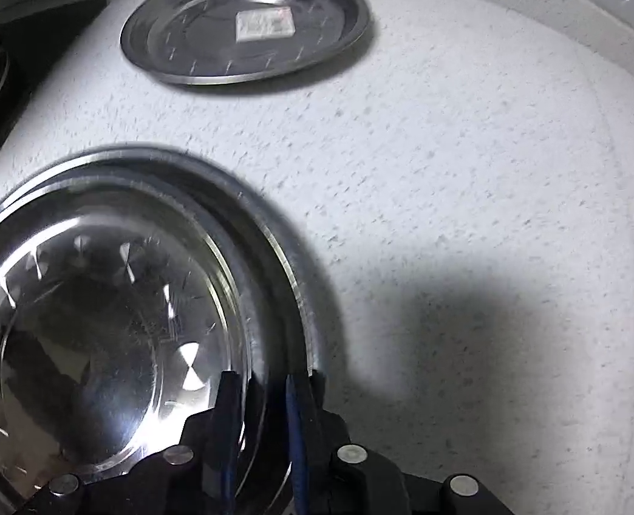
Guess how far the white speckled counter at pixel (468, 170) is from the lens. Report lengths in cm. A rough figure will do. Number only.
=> 18
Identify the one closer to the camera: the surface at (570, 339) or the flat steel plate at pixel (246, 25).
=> surface at (570, 339)
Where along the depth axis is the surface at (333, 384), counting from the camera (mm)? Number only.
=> 140
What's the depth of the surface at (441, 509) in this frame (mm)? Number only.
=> 64
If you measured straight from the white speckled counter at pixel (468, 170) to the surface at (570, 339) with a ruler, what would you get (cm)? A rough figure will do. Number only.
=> 10
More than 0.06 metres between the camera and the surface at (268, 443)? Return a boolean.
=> true
